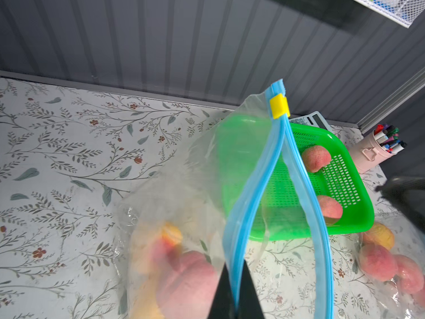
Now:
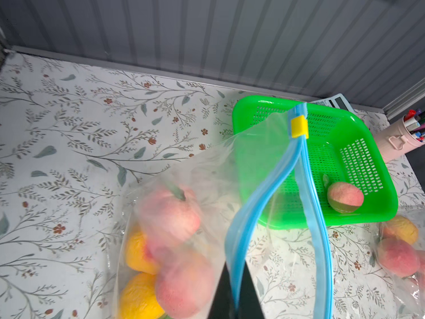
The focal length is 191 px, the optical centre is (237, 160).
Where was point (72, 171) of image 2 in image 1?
[55, 193]
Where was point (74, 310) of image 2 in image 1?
out of view
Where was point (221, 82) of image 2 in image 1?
[206, 102]
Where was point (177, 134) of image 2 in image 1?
[163, 152]
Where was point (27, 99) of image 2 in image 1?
[9, 122]
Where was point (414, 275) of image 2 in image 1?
[392, 278]
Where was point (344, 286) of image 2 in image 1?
hidden
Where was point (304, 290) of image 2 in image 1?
[291, 301]
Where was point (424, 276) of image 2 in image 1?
[402, 279]
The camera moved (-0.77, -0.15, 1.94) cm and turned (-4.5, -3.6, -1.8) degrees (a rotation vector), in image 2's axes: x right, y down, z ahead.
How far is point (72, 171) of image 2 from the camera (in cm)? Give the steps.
In image 1: (55, 193)
Lens distortion: small
Corrected for the turn = (55, 193) rotated by (4.5, 3.6, 1.8) degrees = (77, 171)
Disparity in x = 77 − 72 = 5 px, too small to triangulate
Estimated depth ≈ 33.5 cm
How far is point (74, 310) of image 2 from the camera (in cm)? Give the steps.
In image 1: out of view, so can't triangulate
Estimated depth ≈ 26.7 cm
